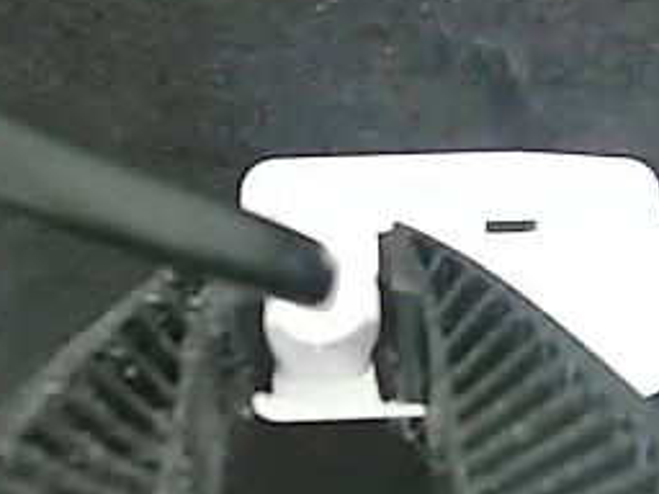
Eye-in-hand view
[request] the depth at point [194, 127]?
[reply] 153 mm
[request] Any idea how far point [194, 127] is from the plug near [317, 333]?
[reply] 44 mm
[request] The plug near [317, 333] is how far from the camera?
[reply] 120 mm
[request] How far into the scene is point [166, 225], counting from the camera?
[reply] 93 mm
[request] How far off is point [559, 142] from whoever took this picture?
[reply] 151 mm
